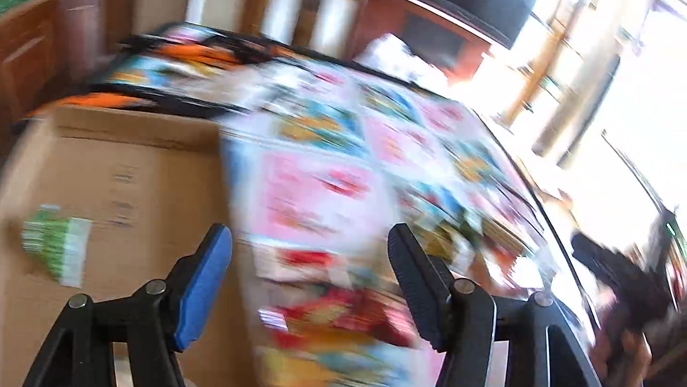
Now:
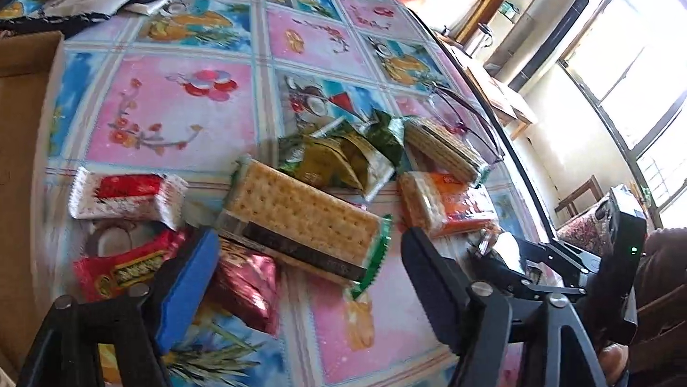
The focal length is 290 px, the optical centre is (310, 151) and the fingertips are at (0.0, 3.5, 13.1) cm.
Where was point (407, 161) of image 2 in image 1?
[483, 245]
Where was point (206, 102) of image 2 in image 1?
[343, 197]
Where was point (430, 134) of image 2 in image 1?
[496, 224]
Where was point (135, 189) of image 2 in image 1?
[311, 260]
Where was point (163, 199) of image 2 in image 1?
[330, 267]
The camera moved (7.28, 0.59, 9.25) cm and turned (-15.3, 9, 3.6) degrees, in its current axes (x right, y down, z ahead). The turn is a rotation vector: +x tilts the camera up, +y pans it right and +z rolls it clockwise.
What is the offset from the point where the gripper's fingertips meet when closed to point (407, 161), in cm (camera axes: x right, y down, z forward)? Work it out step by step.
Same point in image 1: (483, 245)
Lens distortion: too large to triangulate
Estimated depth ≈ 27.1 cm
Right of the camera ≈ 9.4 cm
Down from the camera ≈ 0.9 cm
From the fingertips = (right, down, depth) - fingertips = (9.4, 0.9, 27.1) - (0.0, 3.5, 13.1) = (9.4, -2.6, 14.0) cm
Would the fingertips close on that exact spot? no
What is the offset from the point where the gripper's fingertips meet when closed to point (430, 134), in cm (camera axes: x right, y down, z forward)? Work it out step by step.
Same point in image 1: (496, 224)
Lens distortion: too large to triangulate
Estimated depth ≈ 26.5 cm
Right of the camera ≈ 11.6 cm
Down from the camera ≈ -1.7 cm
From the fingertips = (right, down, depth) - fingertips = (11.6, -1.7, 26.5) - (0.0, 3.5, 13.1) = (11.6, -5.2, 13.4) cm
Would the fingertips close on that exact spot? no
